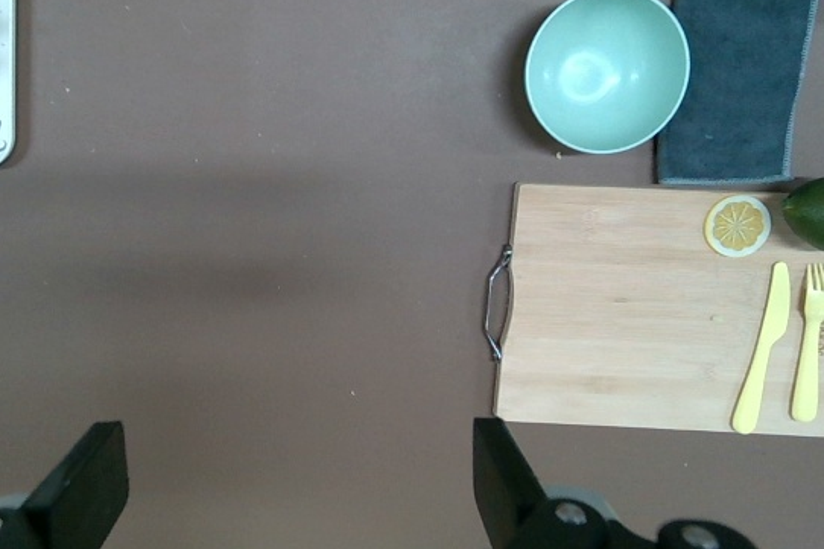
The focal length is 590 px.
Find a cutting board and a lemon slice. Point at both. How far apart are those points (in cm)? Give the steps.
Cutting board: at (633, 324), depth ≈ 56.0 cm
Lemon slice: at (738, 222), depth ≈ 53.7 cm
Difference across the image ≈ 13.0 cm
Depth difference = 56.0 − 53.7 = 2.3 cm
Straight-line distance = √(difference across the image² + depth difference²) = √(13.0² + 2.3²) = 13.2 cm
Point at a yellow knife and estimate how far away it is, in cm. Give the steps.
Pixel: (779, 301)
Opposite edges: (742, 433), (787, 268)
Span in pixels = √((787 − 742)² + (433 − 268)²) = 171 px
Actual span ≈ 16.7 cm
Depth = focal length × actual span / span in pixels = 590 × 16.7 / 171 = 57.6 cm
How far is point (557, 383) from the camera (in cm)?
57.2
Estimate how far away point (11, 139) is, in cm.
54.7
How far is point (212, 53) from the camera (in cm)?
53.5
